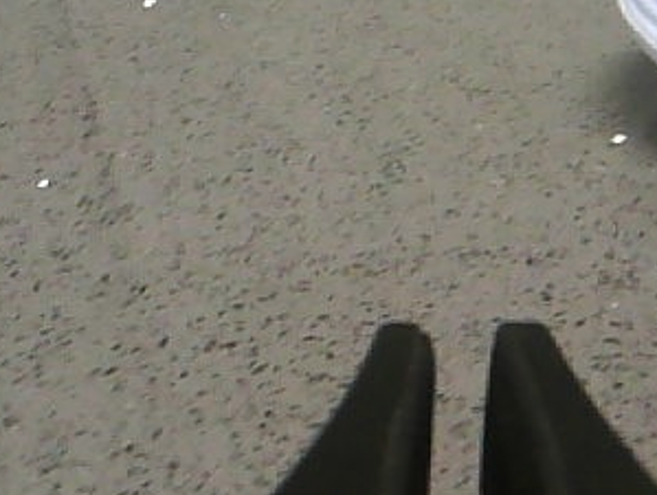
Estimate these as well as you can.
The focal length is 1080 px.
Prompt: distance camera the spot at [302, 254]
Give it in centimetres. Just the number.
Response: 28.1

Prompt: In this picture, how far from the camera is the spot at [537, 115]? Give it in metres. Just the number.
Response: 0.328

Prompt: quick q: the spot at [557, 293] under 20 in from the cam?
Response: yes

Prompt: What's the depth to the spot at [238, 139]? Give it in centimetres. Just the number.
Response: 33.4

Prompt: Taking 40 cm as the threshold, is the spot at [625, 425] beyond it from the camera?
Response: no

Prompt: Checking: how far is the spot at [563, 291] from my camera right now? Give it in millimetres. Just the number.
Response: 257

